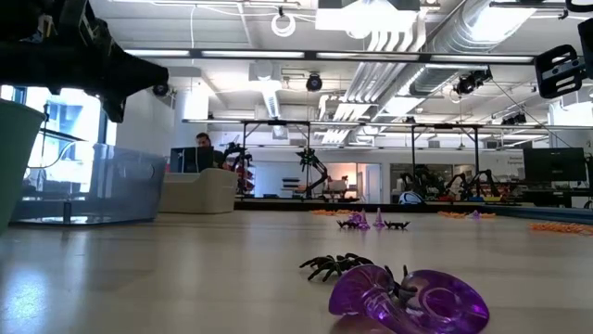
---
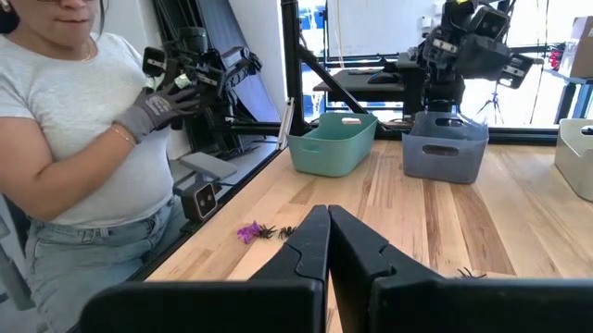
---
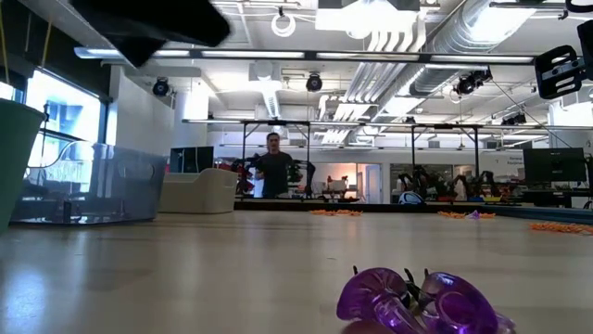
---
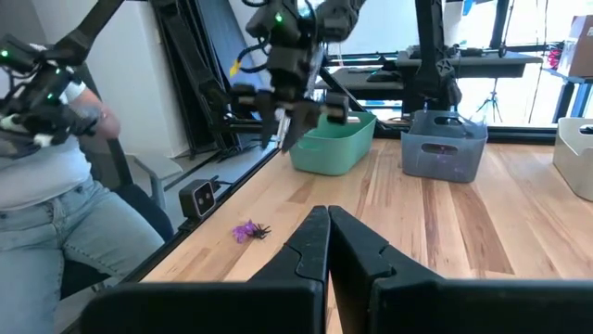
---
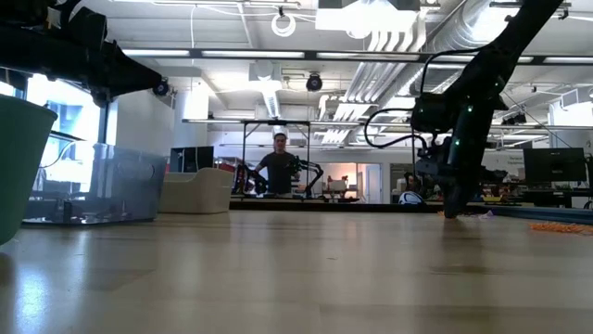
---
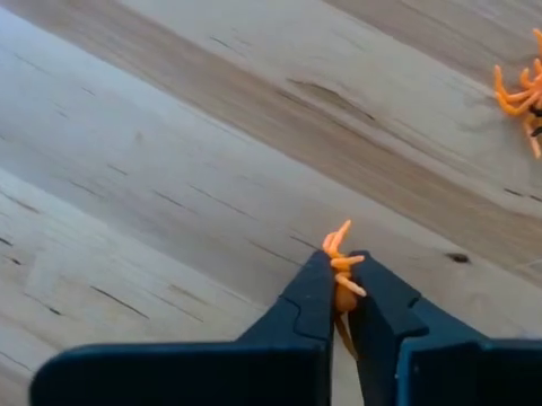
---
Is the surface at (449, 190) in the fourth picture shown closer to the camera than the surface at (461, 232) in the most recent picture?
Nope.
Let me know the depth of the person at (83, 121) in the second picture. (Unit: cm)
51.0 cm.
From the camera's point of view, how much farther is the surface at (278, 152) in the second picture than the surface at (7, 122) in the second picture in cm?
27.5 cm.
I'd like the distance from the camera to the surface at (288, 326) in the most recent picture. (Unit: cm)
6.3 cm.
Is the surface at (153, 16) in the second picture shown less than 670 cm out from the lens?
Yep.
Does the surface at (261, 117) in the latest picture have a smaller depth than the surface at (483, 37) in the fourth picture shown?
Yep.
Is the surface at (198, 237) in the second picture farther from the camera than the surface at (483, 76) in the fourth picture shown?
Nope.
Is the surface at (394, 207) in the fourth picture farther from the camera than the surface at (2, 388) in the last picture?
Yep.
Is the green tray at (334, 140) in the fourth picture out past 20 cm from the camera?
Yep.
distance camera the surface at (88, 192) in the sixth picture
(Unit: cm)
11.2 cm.
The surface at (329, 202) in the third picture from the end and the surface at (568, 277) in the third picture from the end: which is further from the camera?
The surface at (329, 202) in the third picture from the end.
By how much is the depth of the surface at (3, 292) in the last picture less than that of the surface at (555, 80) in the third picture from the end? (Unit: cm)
204.2 cm.
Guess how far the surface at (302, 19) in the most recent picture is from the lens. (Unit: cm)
9.9 cm.
